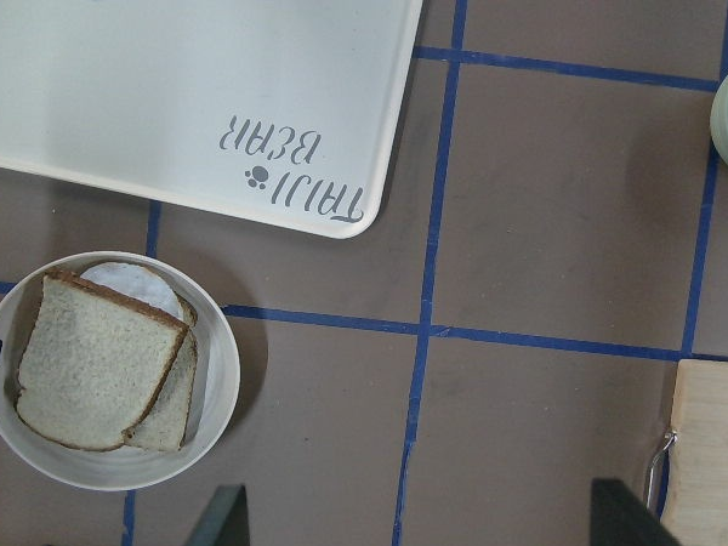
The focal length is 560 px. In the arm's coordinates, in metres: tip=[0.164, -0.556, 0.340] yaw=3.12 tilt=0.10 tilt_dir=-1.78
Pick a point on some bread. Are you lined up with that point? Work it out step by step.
Bread: pixel (100, 354)
Spot straight below the gripper: (381, 352)
Gap right in the picture ~ -0.228 m
Gap up in the picture ~ 0.008 m
Picture right, in the arm's axes = (cos(yaw), sin(yaw)) = (cos(3.12), sin(3.12)) = (-1.000, 0.022)
Picture up, in the arm's axes = (-sin(yaw), cos(yaw)) = (-0.022, -1.000)
Move = gap right * picture right + gap up * picture up = -0.228 * (-1.000, 0.022) + 0.008 * (-0.022, -1.000) = (0.228, -0.013) m
Goal = tip + move = (0.164, -0.556) + (0.228, -0.013) = (0.392, -0.569) m
Length of the move = sqrt(0.228**2 + (-0.013)**2) = 0.228 m
Lined up (within 0.02 m)? 0.228 >= 0.02, so no
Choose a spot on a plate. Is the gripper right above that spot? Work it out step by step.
Plate: pixel (126, 467)
Spot straight below the gripper: (381, 352)
Gap right in the picture ~ -0.226 m
Gap up in the picture ~ -0.096 m
Picture right, in the arm's axes = (cos(yaw), sin(yaw)) = (cos(3.12), sin(3.12)) = (-1.000, 0.022)
Picture up, in the arm's axes = (-sin(yaw), cos(yaw)) = (-0.022, -1.000)
Move = gap right * picture right + gap up * picture up = -0.226 * (-1.000, 0.022) + (-0.096) * (-0.022, -1.000) = (0.228, 0.091) m
Goal = tip + move = (0.164, -0.556) + (0.228, 0.091) = (0.392, -0.465) m
Length of the move = sqrt(0.228**2 + 0.091**2) = 0.245 m
Lined up (within 0.02 m)? 0.245 >= 0.02, so no
